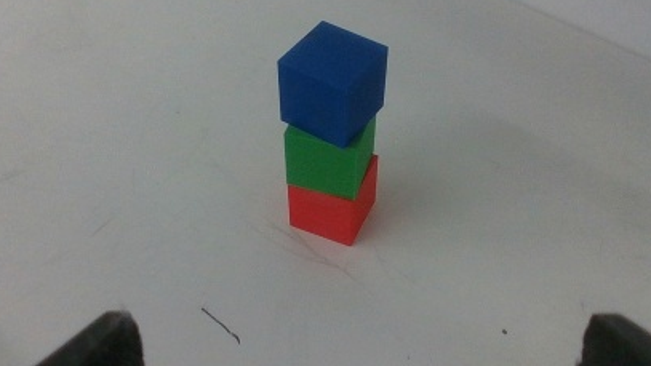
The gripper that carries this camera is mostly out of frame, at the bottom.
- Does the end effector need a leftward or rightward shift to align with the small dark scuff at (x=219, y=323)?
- Left, I think.
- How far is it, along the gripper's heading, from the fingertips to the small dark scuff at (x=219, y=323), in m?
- The small dark scuff at (x=219, y=323) is 0.314 metres ahead.
